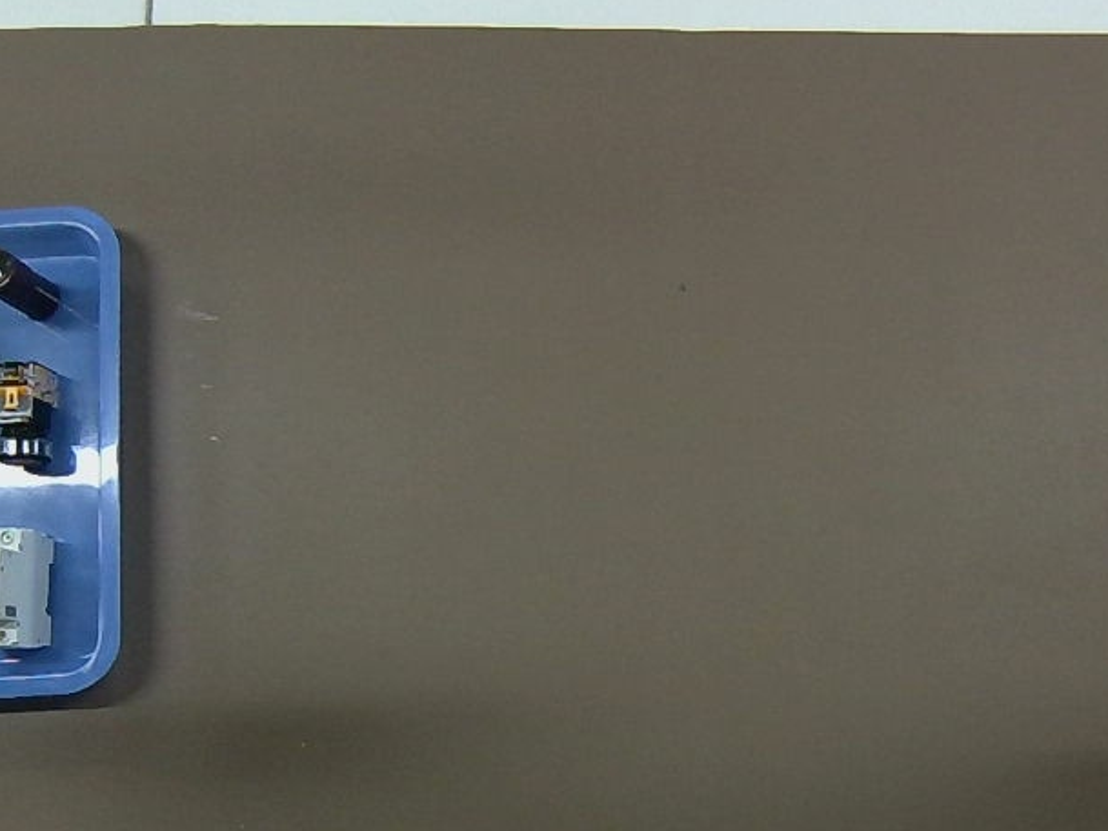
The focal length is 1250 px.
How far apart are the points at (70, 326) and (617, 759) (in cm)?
48.8
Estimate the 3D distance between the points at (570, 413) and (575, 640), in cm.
15.9
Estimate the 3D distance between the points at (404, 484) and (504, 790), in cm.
22.1
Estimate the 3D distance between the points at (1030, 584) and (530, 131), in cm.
47.4
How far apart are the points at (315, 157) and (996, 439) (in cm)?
52.1
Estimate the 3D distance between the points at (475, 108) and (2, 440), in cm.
40.0
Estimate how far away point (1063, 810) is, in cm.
84.0
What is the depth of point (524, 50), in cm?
89.0
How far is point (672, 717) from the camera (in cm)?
84.8
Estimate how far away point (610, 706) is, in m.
0.85
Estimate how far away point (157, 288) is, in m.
0.88
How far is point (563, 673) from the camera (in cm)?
84.9
